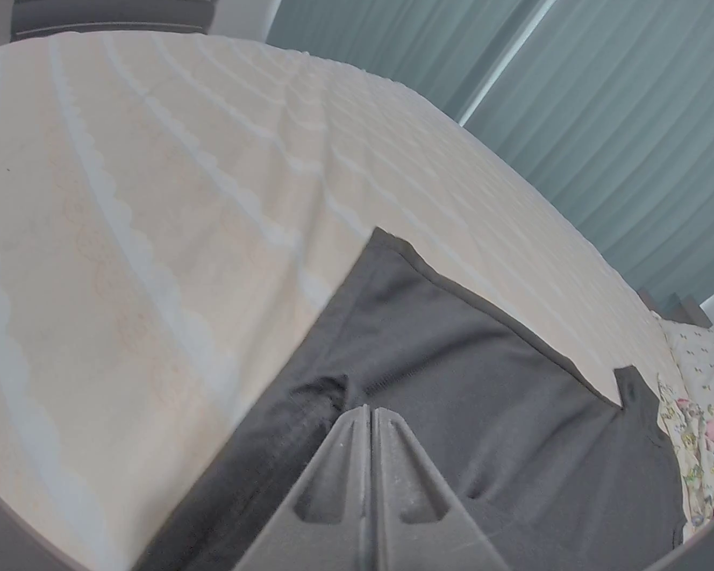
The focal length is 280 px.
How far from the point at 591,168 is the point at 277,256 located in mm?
1614

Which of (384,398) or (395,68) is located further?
(395,68)

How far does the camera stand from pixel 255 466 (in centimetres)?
9.0

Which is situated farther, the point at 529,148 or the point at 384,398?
the point at 529,148

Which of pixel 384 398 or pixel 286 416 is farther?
pixel 384 398

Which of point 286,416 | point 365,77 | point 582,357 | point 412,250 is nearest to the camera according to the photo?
point 286,416

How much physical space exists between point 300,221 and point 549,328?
0.287 m

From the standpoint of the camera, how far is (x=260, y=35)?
1488 mm

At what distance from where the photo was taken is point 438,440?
128 mm

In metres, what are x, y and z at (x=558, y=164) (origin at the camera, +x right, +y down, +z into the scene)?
(1.024, -0.610, 1.140)

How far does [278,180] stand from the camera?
0.675 ft

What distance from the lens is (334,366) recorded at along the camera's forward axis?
131mm

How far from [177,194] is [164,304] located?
0.080 metres

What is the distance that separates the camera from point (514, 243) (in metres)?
0.385

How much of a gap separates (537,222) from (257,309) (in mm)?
672

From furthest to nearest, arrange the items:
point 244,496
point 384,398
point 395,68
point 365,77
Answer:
point 395,68 > point 365,77 > point 384,398 > point 244,496

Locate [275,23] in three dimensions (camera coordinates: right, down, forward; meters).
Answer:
(-0.615, -1.866, 1.474)

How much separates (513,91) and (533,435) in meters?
1.554

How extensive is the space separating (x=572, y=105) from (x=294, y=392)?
1.631 metres

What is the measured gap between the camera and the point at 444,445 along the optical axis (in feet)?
0.417

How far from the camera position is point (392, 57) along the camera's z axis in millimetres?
1292

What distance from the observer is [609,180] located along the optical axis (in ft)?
3.382

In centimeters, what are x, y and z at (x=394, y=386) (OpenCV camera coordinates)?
(1.9, 5.2, 14.0)
